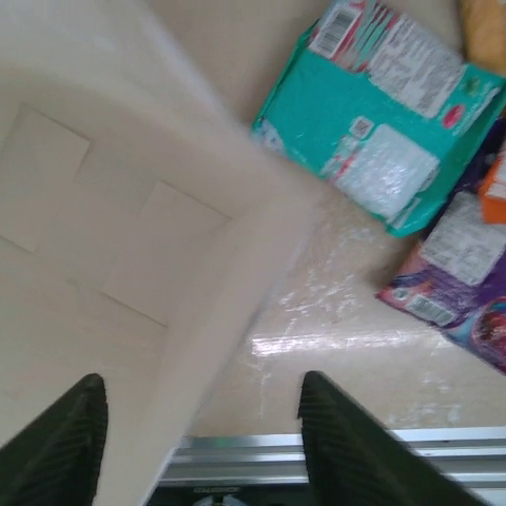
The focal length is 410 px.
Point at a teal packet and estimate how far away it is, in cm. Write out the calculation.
Position in the image: (373, 105)
Opposite edges: (292, 54), (467, 163)
Apparent size = √((467 − 292)² + (163 − 54)²) = 206 px
Actual size ≈ 15.1 cm
Distance = focal length × actual size ÷ apparent size = 410 × 15.1 ÷ 206 = 30.1 cm
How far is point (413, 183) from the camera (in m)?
0.304
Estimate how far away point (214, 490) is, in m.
0.405
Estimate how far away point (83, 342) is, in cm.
39.0
